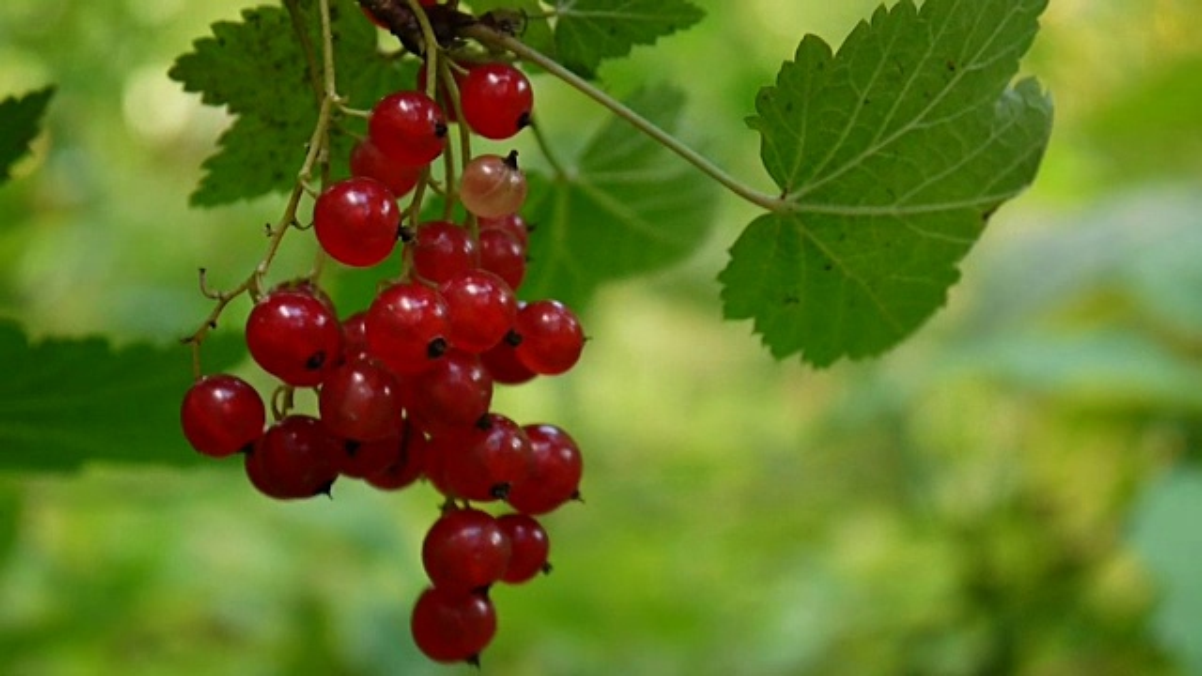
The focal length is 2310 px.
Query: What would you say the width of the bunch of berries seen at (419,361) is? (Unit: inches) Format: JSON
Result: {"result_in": 1.4}
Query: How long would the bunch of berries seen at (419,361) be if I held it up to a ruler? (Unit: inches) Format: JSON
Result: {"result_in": 2.1}
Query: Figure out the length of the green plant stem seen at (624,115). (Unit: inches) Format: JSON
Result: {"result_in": 1.4}
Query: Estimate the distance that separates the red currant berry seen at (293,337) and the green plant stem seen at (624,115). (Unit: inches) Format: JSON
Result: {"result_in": 1.6}
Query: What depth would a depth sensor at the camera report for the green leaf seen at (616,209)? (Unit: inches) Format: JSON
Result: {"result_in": 11.7}
